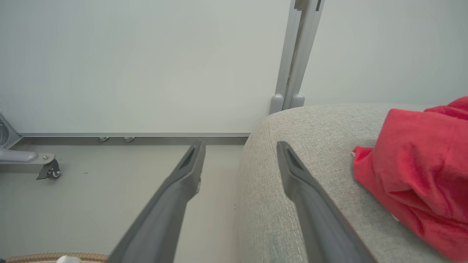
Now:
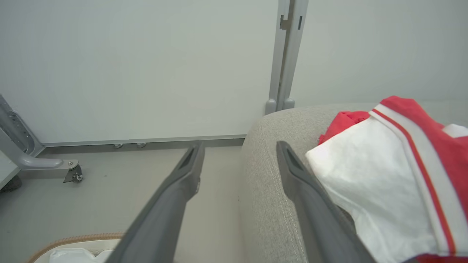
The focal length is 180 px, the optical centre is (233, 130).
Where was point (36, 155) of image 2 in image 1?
[10, 147]
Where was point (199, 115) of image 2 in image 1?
[194, 109]
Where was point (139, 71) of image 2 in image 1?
[124, 54]
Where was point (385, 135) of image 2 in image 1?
out of view
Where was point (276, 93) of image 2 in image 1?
[285, 88]
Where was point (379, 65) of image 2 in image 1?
[404, 61]
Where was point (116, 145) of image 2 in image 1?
[101, 138]
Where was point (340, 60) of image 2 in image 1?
[361, 51]
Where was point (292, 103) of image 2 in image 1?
[302, 99]
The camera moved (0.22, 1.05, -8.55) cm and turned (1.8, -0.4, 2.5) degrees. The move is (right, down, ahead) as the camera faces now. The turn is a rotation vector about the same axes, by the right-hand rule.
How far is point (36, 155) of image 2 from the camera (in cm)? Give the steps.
Same point in image 1: (10, 147)
Lens distortion: too large to triangulate
Depth ~ 69.4 cm
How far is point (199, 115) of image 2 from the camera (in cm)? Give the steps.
Same point in image 1: (194, 109)
Lens distortion: small
Corrected for the turn = (194, 109) rotated by (-1.8, 0.4, -2.5) degrees = (195, 116)
Parallax in x = 195 - 199 = -4 px, too small to triangulate
Depth ~ 68.0 cm
